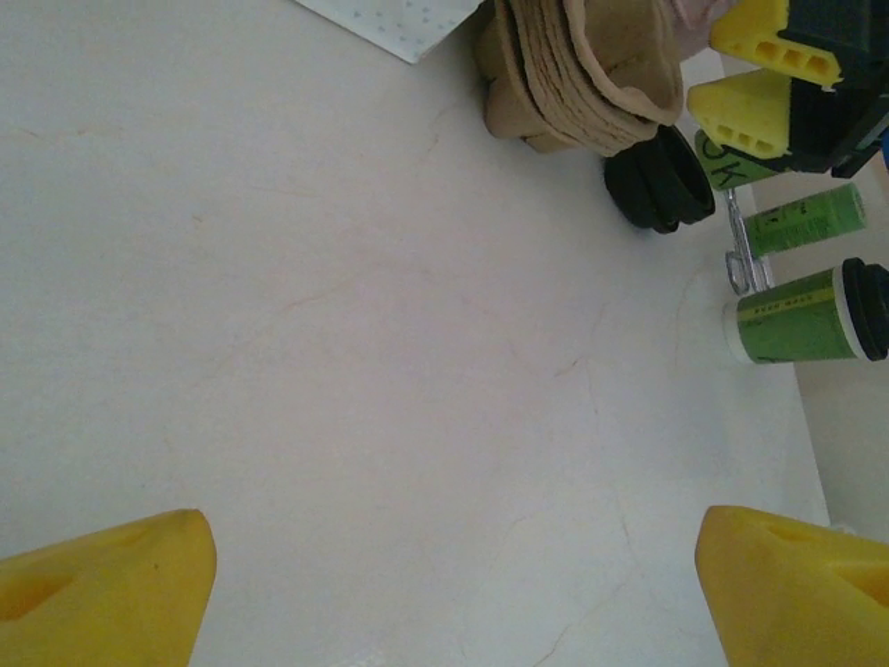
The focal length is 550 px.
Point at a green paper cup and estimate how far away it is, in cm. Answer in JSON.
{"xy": [828, 313], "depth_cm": 44.5}
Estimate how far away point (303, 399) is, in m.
0.209
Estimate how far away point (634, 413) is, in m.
0.371
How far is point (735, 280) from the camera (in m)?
0.563
